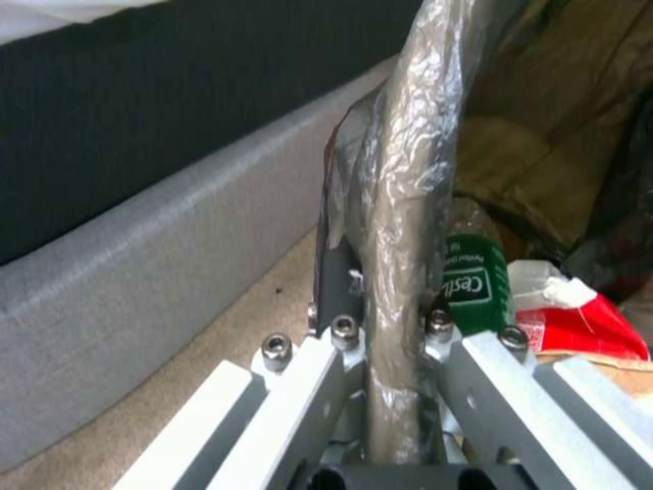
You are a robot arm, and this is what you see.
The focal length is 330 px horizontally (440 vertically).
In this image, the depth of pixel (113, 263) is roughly 32.5 centimeters.
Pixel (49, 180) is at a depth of 27.7 centimeters.
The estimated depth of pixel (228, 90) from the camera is 34.4 centimeters.
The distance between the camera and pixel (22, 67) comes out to 23.5 centimeters.
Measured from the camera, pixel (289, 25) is 36.1 centimeters away.
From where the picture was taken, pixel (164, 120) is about 31.6 centimeters away.
